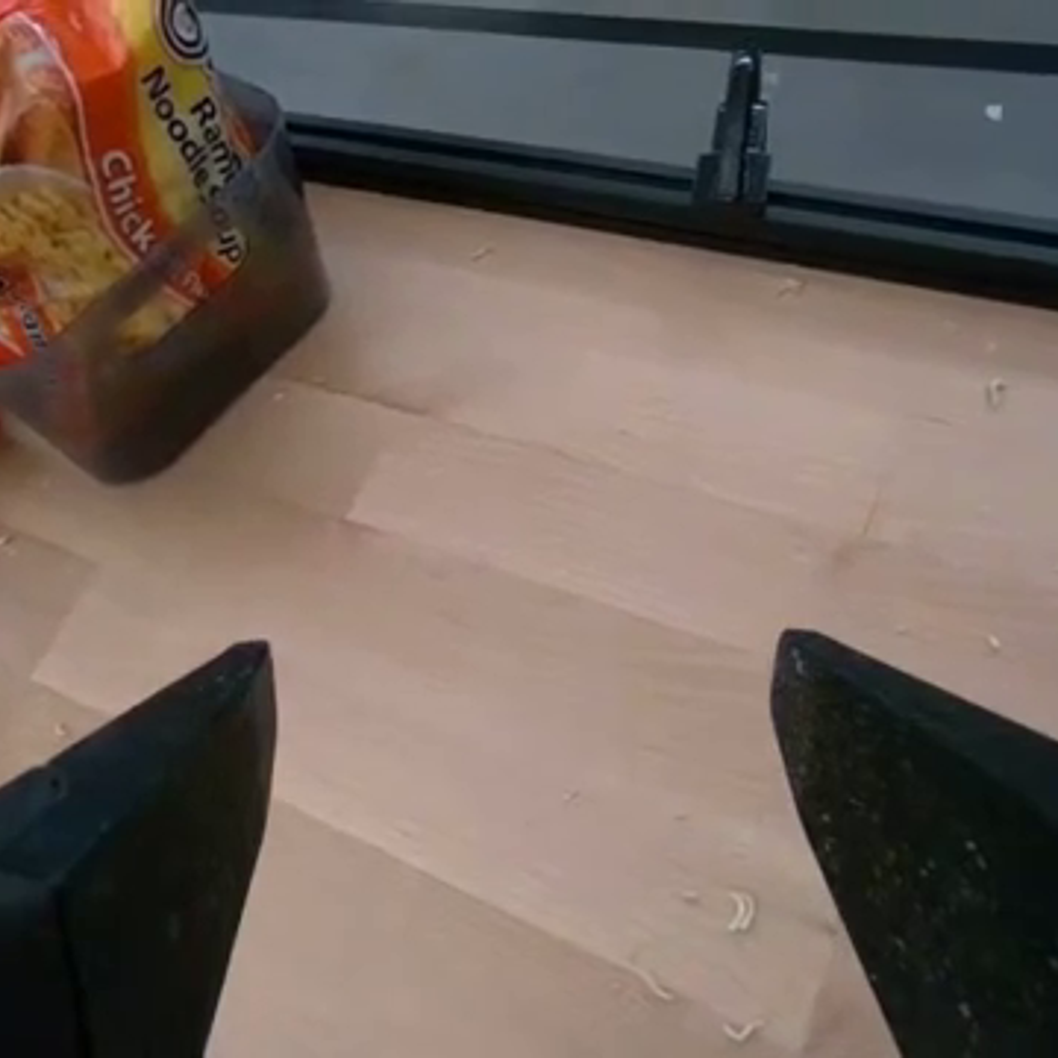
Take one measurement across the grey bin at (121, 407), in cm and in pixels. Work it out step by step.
Real span ≈ 12.8 cm
Edge pixels: (41, 435), (296, 174)
Span in the image = √((296 − 41)² + (435 − 174)²) = 365 px
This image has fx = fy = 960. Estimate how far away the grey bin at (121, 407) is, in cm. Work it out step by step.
Depth = focal length × real span ÷ span in the image = 960 × 12.8 ÷ 365 = 33.7 cm
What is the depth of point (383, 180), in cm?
40.9
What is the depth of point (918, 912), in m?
0.079
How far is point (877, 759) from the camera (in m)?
0.084
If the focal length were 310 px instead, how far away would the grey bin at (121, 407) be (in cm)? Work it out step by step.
Depth = focal length × real span ÷ span in the image = 310 × 12.8 ÷ 365 = 10.9 cm
